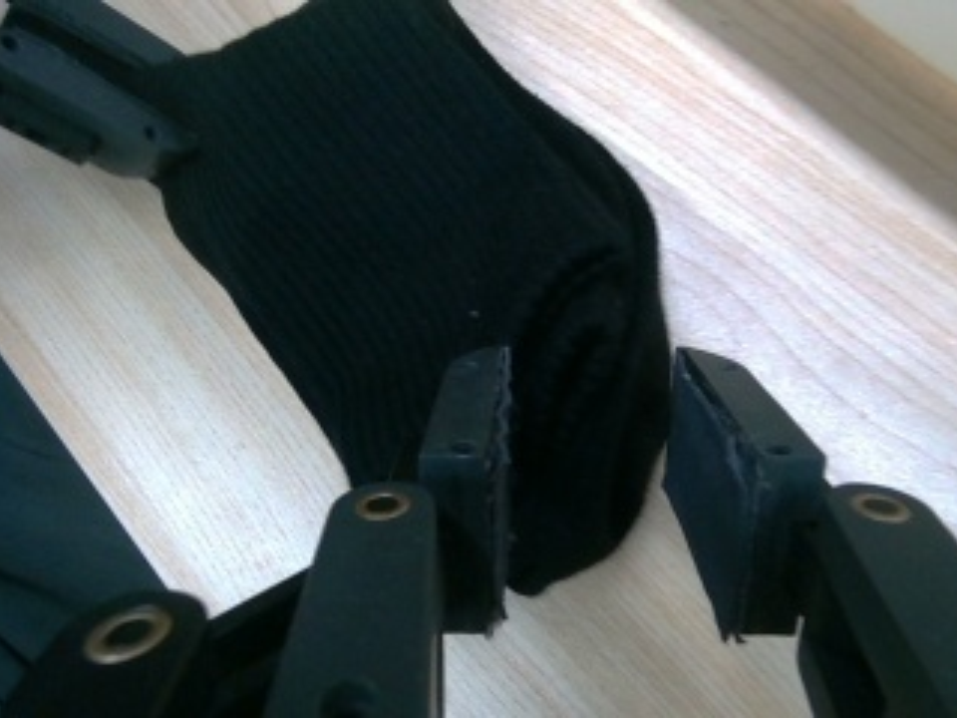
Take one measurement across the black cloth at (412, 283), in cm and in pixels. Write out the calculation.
Physical span ≈ 8.0 cm
Edges: (288, 373), (602, 148)
Span in the image = √((602 − 288)² + (373 − 148)²) = 386 px
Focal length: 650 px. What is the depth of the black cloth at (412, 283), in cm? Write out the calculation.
Depth = focal length × physical span / span in the image = 650 × 8.0 / 386 = 13.5 cm
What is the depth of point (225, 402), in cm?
16.2
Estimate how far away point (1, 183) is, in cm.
18.9
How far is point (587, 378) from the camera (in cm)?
11.1
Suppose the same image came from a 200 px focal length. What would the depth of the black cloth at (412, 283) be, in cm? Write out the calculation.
Depth = focal length × physical span / span in the image = 200 × 8.0 / 386 = 4.1 cm
